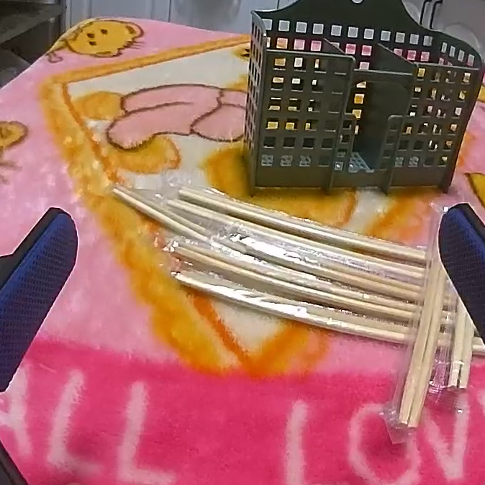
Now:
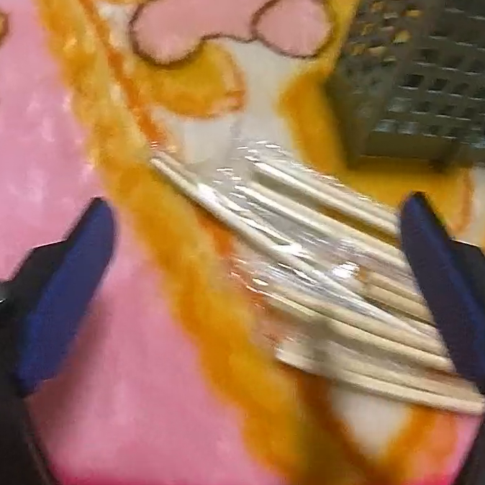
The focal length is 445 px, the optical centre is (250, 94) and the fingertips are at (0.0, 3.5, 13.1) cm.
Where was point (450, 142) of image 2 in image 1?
[325, 169]
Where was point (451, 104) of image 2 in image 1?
[310, 137]
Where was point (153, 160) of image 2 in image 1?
[114, 190]
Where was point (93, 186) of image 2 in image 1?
[77, 204]
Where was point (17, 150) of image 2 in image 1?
[32, 189]
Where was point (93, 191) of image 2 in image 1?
[77, 207]
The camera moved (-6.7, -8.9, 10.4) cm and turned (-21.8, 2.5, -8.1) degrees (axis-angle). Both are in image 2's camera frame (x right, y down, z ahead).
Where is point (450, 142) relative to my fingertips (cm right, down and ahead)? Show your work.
Same point in image 1: (325, 169)
Lens distortion: too large to triangulate
Depth ≈ 22.4 cm
Right of the camera ≈ 10.9 cm
Down from the camera ≈ 2.6 cm
From the fingertips = (right, down, depth) − fingertips = (10.9, 2.6, 22.4) − (0.0, 3.5, 13.1) = (10.9, -0.9, 9.3) cm
If I closed now, would that point be between the fingertips? no
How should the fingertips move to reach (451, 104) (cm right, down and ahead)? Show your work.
Same point in image 1: (310, 137)
Lens distortion: too large to triangulate
Depth ≈ 20.3 cm
Right of the camera ≈ 9.9 cm
Down from the camera ≈ 0.5 cm
From the fingertips = (right, down, depth) − fingertips = (9.9, 0.5, 20.3) − (0.0, 3.5, 13.1) = (9.9, -3.0, 7.2) cm
If I closed now, would that point be between the fingertips? no
